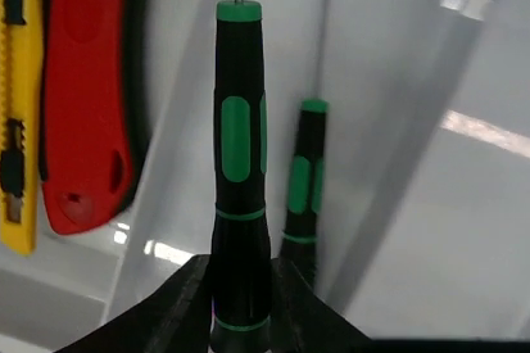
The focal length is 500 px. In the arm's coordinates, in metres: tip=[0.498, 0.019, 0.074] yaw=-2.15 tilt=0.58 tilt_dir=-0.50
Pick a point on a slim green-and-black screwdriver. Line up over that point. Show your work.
Slim green-and-black screwdriver: pixel (241, 248)
Spot straight below the gripper: (239, 268)
Offset right in the image ≈ 0.002 m
Offset up in the image ≈ 0.013 m
Image right, in the arm's axes = (cos(yaw), sin(yaw)) = (cos(-2.15), sin(-2.15)) = (-0.547, -0.837)
Image up, in the arm's axes = (-sin(yaw), cos(yaw)) = (0.837, -0.547)
Move = offset right * image right + offset up * image up = 0.002 * (-0.547, -0.837) + 0.013 * (0.837, -0.547) = (0.010, -0.009) m
Goal = tip + move = (0.498, 0.019) + (0.010, -0.009) = (0.508, 0.010) m
Length of the move = sqrt(0.010^2 + (-0.009)^2) = 0.013 m
Lined up before the move (within 0.02 m)? 0.013 < 0.02, so yes
